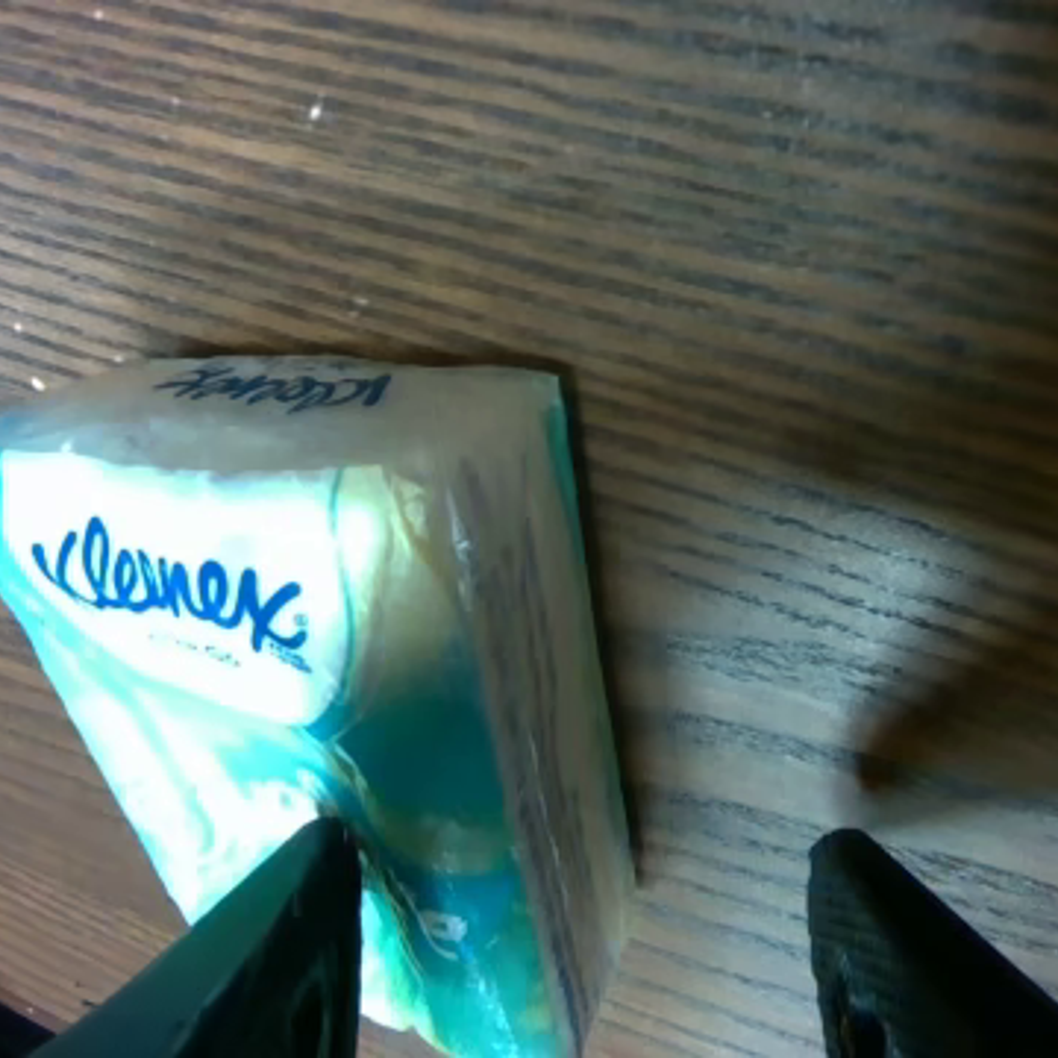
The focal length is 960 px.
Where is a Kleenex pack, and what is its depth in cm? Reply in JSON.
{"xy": [271, 533], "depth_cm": 7.1}
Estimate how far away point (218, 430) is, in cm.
7.8
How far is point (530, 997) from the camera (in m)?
0.093
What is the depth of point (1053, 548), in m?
0.077
